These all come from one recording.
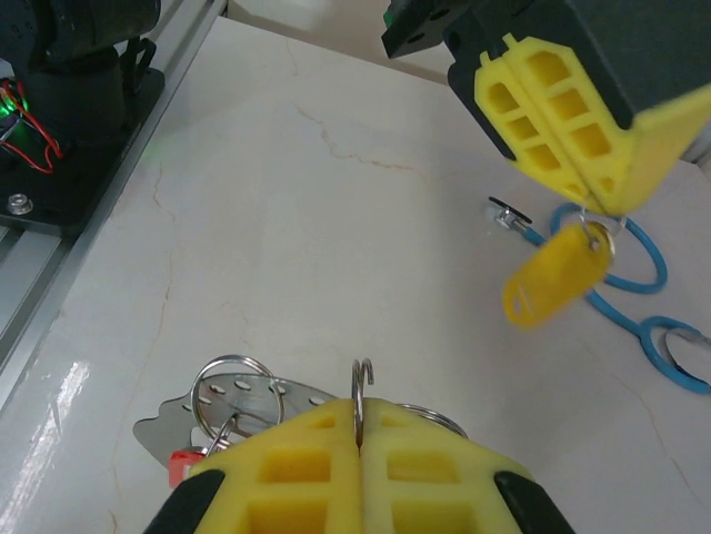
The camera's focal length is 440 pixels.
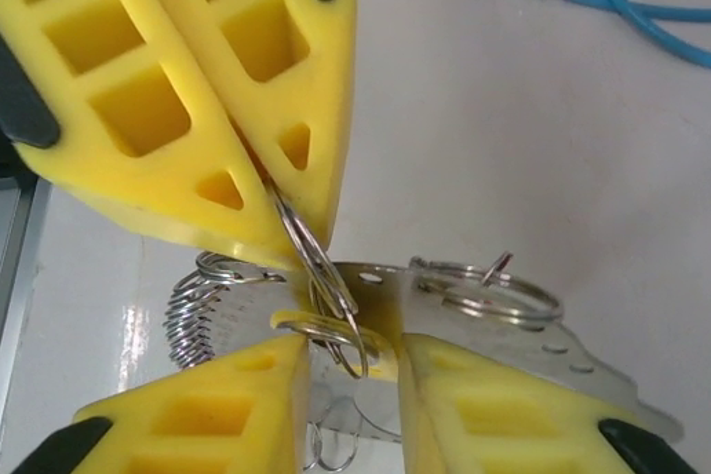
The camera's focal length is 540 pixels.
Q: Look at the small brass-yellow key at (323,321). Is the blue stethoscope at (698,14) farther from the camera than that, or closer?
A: Farther.
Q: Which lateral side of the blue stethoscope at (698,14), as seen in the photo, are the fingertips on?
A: Left.
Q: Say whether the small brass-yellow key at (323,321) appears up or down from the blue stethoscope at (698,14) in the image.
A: Down.
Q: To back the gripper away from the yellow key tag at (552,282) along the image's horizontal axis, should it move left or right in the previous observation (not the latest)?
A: Left.
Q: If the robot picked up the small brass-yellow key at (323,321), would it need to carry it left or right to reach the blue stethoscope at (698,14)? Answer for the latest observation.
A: Right.
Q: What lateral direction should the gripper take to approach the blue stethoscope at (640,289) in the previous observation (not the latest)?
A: Right.
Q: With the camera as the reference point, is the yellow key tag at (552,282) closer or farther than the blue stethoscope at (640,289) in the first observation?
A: Closer.
